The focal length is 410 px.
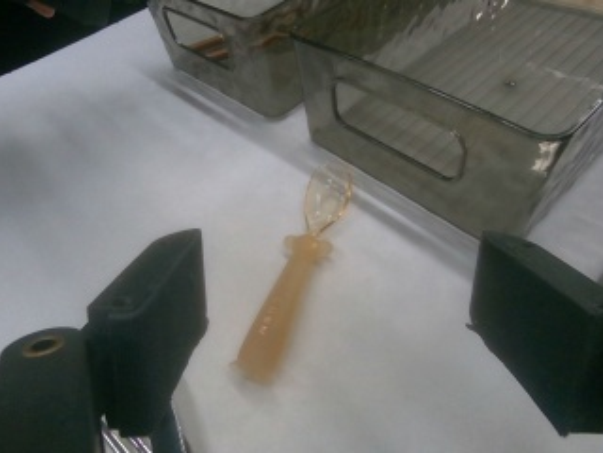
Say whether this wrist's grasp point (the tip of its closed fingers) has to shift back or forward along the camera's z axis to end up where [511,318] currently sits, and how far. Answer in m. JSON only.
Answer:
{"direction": "back", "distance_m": 0.028}

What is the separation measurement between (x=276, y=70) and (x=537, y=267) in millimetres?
234

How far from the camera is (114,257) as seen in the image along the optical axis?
24.6cm

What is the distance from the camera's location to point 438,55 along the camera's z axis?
32.4cm

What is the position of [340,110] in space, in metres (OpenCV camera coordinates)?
(0.023, -0.067, 0.238)

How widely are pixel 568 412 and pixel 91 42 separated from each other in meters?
0.509

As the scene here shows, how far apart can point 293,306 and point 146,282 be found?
0.430ft

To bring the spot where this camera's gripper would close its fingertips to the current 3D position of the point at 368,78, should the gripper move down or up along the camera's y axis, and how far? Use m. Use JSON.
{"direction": "up", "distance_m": 0.079}

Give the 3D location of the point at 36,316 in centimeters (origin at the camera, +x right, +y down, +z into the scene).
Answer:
(-14.8, 5.0, 22.8)

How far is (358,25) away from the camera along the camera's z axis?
26.4cm

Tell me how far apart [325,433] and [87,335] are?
0.132 metres

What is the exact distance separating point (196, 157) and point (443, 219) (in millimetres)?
173

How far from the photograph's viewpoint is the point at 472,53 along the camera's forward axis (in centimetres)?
31.9

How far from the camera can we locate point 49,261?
0.824ft

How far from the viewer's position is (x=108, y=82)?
377mm

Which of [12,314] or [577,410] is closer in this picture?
[577,410]

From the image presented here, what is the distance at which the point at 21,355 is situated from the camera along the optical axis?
61 millimetres

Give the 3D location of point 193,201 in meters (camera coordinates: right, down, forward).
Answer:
(-0.070, -0.017, 0.266)

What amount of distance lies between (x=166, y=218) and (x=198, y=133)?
8.3 centimetres

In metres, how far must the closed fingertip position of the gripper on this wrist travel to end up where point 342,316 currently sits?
0.097

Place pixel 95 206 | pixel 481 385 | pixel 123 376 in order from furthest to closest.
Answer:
pixel 95 206 → pixel 481 385 → pixel 123 376

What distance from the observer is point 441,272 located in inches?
8.19

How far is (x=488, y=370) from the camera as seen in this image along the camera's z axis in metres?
0.176

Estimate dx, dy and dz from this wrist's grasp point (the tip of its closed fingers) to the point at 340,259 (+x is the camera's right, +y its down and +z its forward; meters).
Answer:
(0.012, 0.011, 0.110)

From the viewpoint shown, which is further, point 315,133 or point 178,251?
point 315,133

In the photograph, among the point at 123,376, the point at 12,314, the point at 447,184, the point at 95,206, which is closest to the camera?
the point at 123,376

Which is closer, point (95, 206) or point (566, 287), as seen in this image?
point (566, 287)
